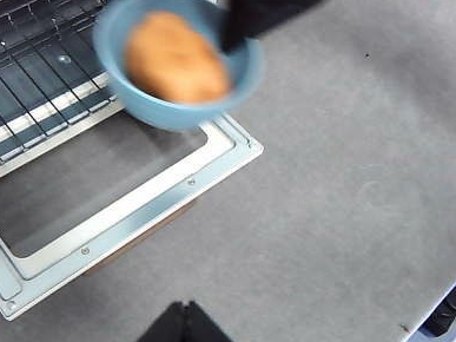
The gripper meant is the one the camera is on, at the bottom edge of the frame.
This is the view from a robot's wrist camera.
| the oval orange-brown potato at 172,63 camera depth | 43 cm |
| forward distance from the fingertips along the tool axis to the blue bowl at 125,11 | 38 cm |
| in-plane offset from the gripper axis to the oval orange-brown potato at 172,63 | 1 cm left, then 3 cm up |
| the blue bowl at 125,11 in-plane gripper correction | 5 cm left, then 7 cm up |
